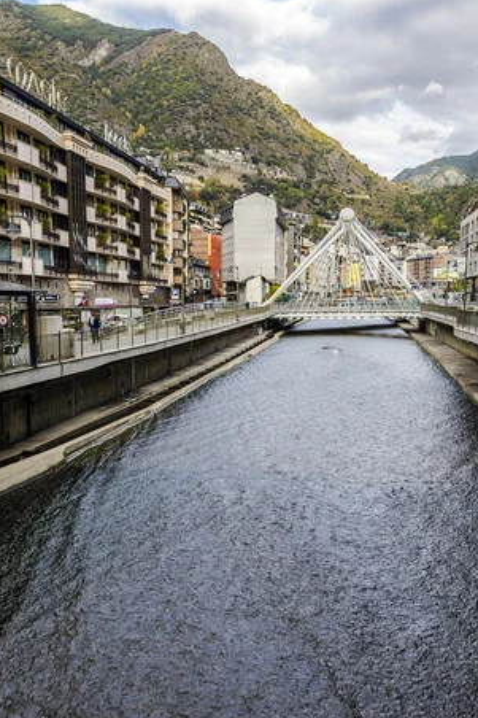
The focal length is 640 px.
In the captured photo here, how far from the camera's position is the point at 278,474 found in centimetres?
2116

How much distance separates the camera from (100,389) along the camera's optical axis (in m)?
29.9

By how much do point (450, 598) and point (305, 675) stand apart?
13.4ft

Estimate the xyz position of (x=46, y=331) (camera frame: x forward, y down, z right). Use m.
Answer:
(22.40, -0.92, -6.57)

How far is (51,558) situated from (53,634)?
10.9 ft

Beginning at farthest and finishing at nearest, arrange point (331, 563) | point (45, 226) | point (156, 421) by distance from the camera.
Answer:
point (45, 226) > point (156, 421) > point (331, 563)

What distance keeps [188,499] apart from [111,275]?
146ft

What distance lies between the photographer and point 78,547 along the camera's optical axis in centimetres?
1516

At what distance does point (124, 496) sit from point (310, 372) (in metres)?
31.1

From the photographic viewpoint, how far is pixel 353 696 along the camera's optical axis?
951 cm

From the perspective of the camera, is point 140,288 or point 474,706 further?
point 140,288

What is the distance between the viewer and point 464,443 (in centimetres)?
2488

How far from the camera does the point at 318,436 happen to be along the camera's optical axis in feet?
89.0

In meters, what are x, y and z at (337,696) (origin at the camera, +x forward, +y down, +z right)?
(9.50, 5.16, 1.50)

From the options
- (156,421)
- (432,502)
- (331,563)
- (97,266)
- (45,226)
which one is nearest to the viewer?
(331,563)

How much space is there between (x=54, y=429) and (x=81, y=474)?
4315 millimetres

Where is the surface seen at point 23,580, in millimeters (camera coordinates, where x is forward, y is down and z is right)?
(13313, 4616, -4490)

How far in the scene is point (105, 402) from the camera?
99.6ft

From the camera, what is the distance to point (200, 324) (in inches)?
1840

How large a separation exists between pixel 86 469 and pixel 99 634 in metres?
9.87

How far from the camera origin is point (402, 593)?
12.7 m

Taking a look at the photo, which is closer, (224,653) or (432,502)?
(224,653)

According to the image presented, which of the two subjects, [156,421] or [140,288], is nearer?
[156,421]
